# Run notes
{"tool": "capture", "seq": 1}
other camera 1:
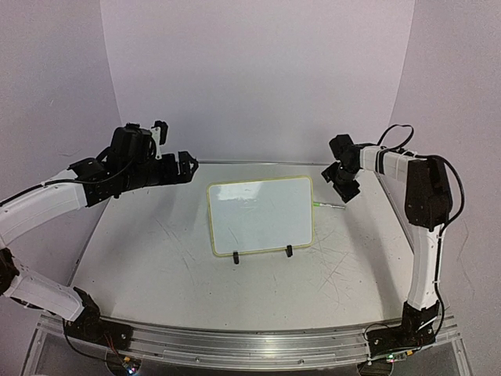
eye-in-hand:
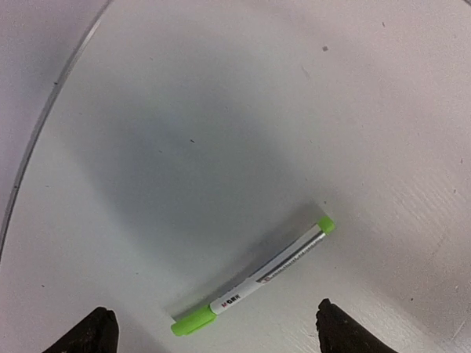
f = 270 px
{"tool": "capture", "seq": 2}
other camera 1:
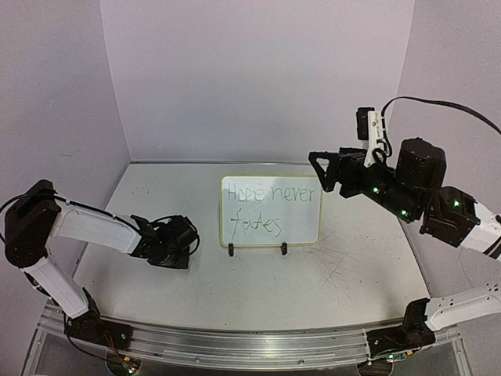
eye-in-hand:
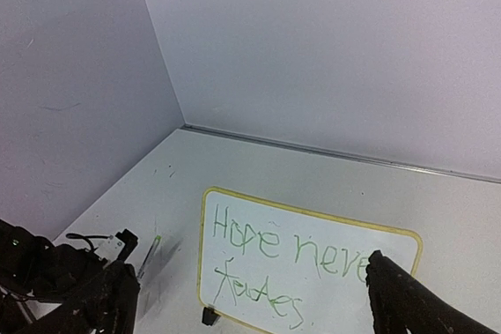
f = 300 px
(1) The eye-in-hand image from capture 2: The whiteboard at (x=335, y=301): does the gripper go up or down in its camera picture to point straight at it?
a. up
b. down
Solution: b.
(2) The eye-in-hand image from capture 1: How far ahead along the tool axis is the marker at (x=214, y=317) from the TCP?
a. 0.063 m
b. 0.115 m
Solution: a.
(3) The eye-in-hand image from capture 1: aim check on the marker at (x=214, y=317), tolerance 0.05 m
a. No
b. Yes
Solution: a.
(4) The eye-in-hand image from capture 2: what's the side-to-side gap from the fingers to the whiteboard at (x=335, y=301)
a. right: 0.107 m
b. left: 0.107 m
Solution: a.
